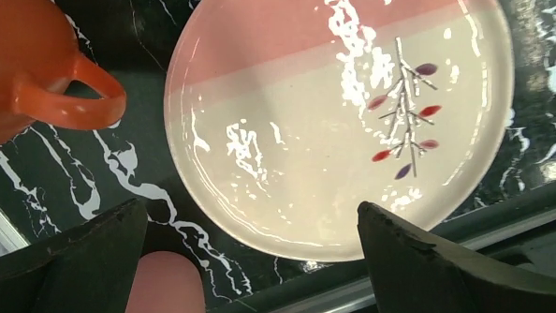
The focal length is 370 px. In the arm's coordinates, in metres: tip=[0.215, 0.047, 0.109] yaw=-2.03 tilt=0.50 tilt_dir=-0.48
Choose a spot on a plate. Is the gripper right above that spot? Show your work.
Plate: at (341, 72)
Where the gripper would land: (253, 142)
Error right in the picture ≈ 0.052 m
Error up in the picture ≈ 0.044 m
Picture right, in the arm's axes = (cos(yaw), sin(yaw)) = (cos(-2.03), sin(-2.03)) = (-0.443, -0.896)
Picture up, in the arm's axes = (-sin(yaw), cos(yaw)) = (0.896, -0.443)
Move = error right × picture right + error up × picture up = 0.052 × (-0.443, -0.896) + 0.044 × (0.896, -0.443) = (0.016, -0.066) m
Target = tip + move = (0.215, 0.047) + (0.016, -0.066) = (0.231, -0.019) m
Length of the move = √(0.016² + (-0.066)²) = 0.068 m
Lined up (within 0.02 m)? 0.068 ≥ 0.02, so no
